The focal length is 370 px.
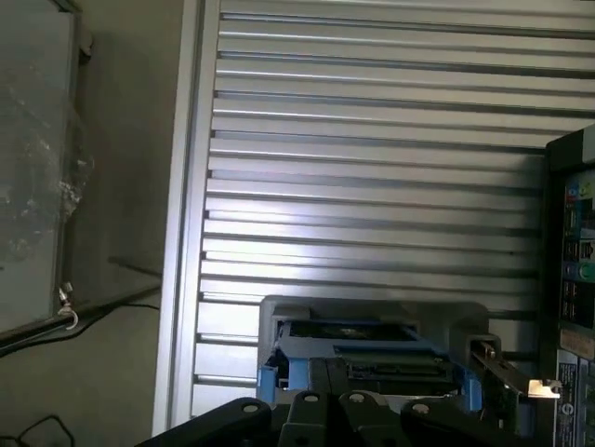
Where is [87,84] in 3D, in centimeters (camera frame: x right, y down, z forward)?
(-72.7, -49.8, 125.9)

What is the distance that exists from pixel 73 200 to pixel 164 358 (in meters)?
0.970

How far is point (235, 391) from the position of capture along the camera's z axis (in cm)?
34.8

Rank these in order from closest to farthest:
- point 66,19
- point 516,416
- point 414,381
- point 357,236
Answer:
point 414,381 < point 516,416 < point 357,236 < point 66,19

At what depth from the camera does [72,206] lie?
3.658 ft

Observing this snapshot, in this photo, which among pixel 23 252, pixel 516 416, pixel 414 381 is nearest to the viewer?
pixel 414 381

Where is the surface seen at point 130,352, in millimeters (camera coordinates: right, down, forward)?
(-549, 411, 1200)

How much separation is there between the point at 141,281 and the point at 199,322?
958mm

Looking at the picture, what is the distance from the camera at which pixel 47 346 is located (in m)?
1.209

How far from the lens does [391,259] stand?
0.350 meters

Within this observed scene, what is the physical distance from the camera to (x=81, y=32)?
1.237 meters

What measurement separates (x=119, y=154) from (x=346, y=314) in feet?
3.774

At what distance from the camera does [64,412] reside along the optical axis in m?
1.193

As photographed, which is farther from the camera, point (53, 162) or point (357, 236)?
point (53, 162)

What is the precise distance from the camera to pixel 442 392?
18.9 cm

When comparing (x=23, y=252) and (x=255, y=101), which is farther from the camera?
(x=23, y=252)

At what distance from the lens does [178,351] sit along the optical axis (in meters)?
0.358

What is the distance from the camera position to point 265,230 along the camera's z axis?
35.5cm

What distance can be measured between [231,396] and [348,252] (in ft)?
0.580

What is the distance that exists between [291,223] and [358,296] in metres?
0.094

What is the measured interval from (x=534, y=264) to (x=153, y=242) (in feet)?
3.653

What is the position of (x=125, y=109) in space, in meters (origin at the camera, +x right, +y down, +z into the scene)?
(-0.585, -0.405, 1.244)

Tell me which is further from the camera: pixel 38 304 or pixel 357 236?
pixel 38 304
